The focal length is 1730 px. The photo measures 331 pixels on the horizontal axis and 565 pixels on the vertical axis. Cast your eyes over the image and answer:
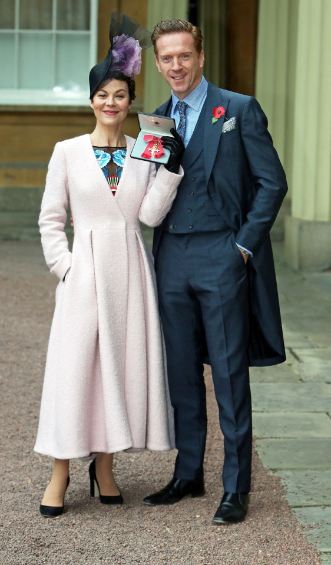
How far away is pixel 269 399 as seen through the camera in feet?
32.9

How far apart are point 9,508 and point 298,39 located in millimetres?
10864

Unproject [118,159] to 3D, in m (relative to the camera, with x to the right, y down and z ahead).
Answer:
(-0.18, -0.49, 6.83)

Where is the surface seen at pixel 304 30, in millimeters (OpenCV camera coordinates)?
(1366, -2467, 16969)

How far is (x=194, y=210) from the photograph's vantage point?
6.68 m

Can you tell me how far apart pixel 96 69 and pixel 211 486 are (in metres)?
1.96

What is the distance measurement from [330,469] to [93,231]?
1.90m

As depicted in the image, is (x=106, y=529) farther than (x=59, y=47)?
No

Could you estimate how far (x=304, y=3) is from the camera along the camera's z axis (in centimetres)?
1687

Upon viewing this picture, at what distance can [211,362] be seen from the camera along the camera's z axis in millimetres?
6922

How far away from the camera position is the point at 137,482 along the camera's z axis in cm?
768

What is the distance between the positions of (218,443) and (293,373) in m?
2.41

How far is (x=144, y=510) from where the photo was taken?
7.01 m

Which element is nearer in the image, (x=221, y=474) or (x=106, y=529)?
(x=106, y=529)

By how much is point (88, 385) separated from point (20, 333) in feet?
20.7

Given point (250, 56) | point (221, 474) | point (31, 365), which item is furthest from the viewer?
point (250, 56)

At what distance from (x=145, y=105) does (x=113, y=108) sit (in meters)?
15.0

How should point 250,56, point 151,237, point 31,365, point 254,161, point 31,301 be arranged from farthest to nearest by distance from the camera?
point 250,56 > point 151,237 > point 31,301 > point 31,365 > point 254,161

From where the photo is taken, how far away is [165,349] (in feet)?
23.3

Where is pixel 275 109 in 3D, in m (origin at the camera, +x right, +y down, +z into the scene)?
(1.31, -2.06, 20.56)

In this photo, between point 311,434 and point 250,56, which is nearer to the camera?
point 311,434

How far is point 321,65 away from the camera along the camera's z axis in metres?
16.8

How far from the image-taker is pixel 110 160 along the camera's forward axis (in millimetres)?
6828
